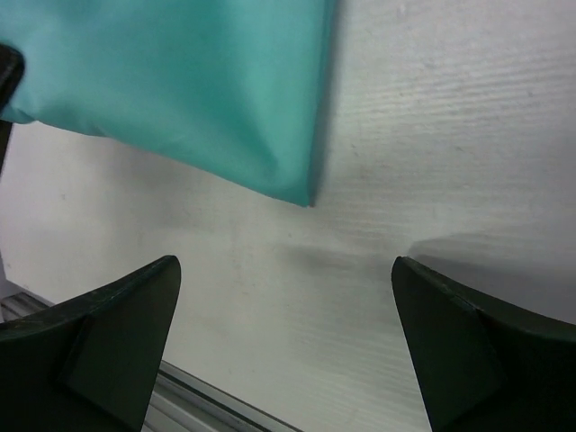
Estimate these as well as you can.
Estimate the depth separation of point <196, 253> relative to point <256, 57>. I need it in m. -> 0.077 m.
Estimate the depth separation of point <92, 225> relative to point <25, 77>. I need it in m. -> 0.175 m.
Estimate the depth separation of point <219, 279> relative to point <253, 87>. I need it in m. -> 0.065 m.
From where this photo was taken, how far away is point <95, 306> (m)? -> 0.090 m.
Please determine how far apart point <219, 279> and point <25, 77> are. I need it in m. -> 0.148 m.
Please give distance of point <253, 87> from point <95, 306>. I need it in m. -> 0.118 m.
